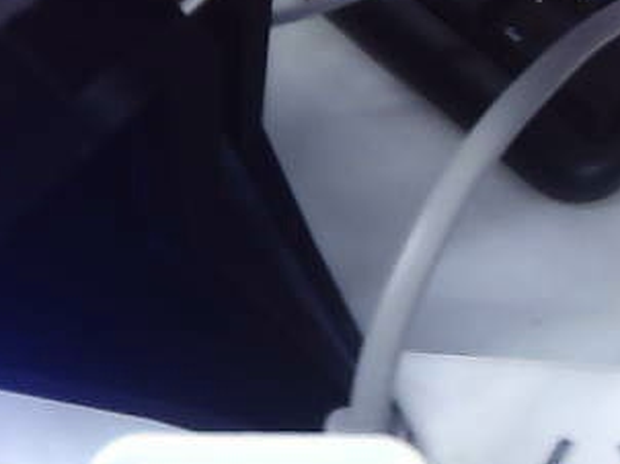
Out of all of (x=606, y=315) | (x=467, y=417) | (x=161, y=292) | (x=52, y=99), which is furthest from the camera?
(x=606, y=315)

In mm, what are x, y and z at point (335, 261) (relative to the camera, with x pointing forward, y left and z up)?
(220, -6, -7)

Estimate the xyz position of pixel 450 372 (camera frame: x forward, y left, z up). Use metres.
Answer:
(0.179, -0.027, -0.027)

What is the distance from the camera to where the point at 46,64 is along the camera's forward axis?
81 millimetres

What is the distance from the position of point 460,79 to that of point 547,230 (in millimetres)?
42

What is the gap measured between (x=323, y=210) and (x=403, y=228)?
2.0 centimetres

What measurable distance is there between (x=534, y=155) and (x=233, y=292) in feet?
0.326

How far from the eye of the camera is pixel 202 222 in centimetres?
13.4

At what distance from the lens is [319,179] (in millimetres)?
229

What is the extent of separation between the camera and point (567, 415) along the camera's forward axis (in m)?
0.173

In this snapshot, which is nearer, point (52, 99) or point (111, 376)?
point (52, 99)

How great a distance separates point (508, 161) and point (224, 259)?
0.104m

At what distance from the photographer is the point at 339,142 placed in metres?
0.233

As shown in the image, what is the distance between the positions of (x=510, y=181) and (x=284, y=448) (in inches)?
5.79

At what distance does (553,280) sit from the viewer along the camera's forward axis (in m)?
0.214

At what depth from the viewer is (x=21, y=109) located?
0.082m

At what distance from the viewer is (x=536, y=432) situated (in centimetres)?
17.2

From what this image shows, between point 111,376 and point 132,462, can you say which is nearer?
point 132,462

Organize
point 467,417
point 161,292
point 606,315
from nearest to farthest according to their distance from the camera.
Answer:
1. point 161,292
2. point 467,417
3. point 606,315

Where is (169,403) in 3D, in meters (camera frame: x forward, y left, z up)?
(0.150, 0.022, -0.027)

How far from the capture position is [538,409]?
0.174m

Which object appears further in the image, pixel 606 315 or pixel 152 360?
pixel 606 315

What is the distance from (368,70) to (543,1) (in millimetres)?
47
